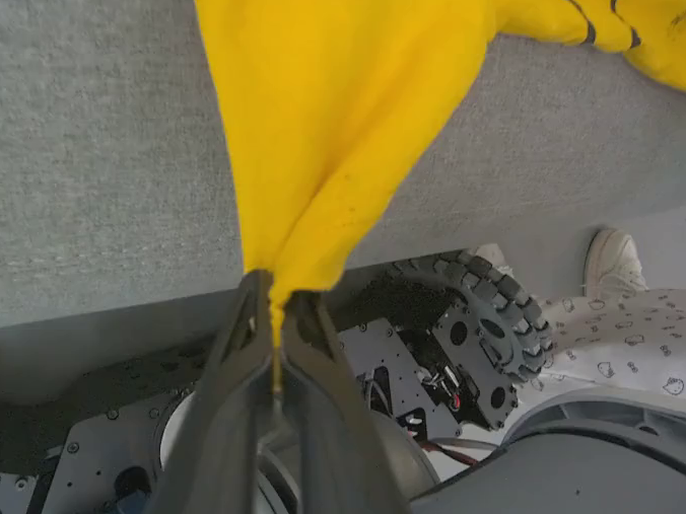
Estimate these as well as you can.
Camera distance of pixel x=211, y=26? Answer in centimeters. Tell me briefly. Pixel x=211, y=26 has a depth from the camera of 11.6 centimeters.
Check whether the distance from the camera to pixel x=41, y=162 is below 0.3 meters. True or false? true
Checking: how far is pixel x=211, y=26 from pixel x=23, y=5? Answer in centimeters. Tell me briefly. Pixel x=211, y=26 and pixel x=23, y=5 sit about 4.4 centimeters from each other.
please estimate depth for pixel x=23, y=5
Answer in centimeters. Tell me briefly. Relative to the camera, pixel x=23, y=5 sits at a depth of 10.6 centimeters.
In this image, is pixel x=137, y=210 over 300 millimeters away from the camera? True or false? false
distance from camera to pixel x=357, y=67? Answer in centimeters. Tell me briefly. The camera sees pixel x=357, y=67 at a depth of 12.7 centimeters.
